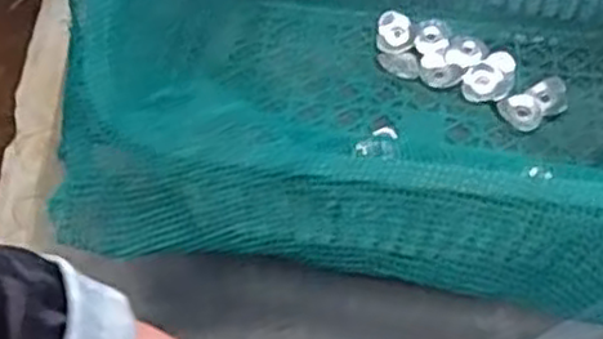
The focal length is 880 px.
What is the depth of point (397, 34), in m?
0.73
